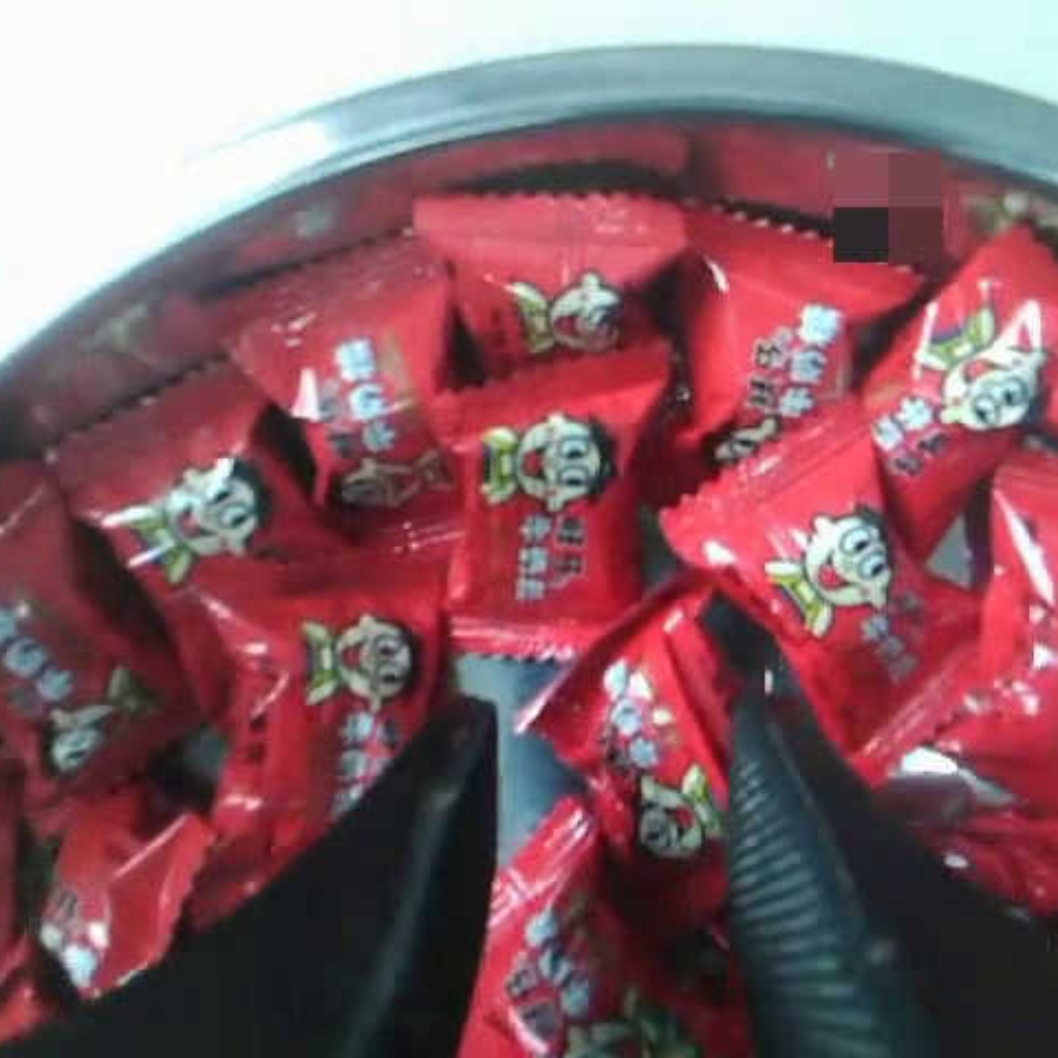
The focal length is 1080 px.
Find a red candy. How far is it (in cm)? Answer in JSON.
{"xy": [552, 270], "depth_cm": 12.4}
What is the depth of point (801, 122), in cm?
11.7
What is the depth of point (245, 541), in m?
0.135
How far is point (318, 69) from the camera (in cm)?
16.1
